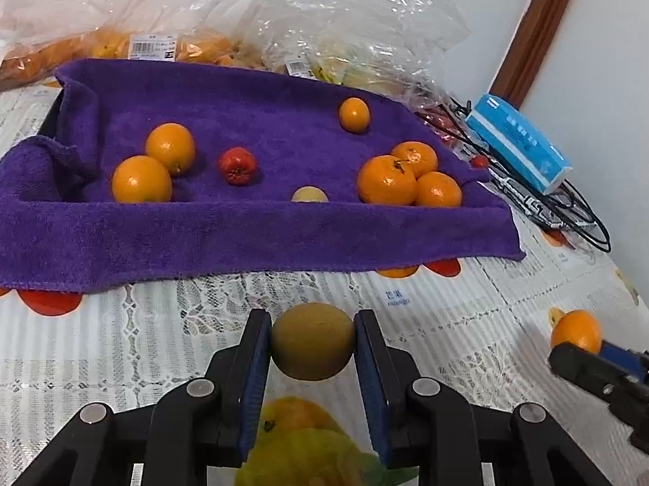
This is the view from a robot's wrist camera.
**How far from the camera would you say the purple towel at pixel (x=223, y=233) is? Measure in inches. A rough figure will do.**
I'd estimate 6 inches.

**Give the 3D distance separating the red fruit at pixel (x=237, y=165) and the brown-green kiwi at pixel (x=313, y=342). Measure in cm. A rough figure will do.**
I'd say 14 centimetres.

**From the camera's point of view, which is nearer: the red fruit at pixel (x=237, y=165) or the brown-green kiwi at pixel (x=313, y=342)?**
The brown-green kiwi is closest.

